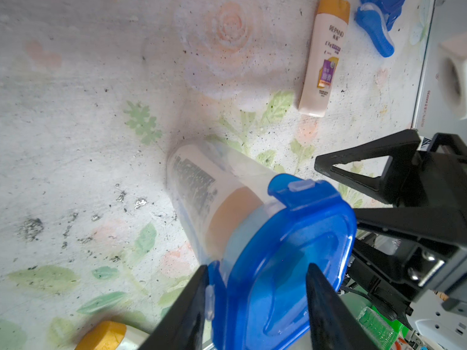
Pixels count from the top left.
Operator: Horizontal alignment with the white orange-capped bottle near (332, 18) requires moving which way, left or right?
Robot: right
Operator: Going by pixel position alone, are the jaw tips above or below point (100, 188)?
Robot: below
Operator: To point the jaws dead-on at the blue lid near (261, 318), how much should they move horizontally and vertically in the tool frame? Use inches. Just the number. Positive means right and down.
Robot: +0.0, +0.4
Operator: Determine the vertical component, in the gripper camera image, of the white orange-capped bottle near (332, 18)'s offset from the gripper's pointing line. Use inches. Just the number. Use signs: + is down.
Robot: -4.6
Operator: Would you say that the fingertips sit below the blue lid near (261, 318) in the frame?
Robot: no
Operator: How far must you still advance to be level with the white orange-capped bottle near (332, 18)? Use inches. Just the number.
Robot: 7.9
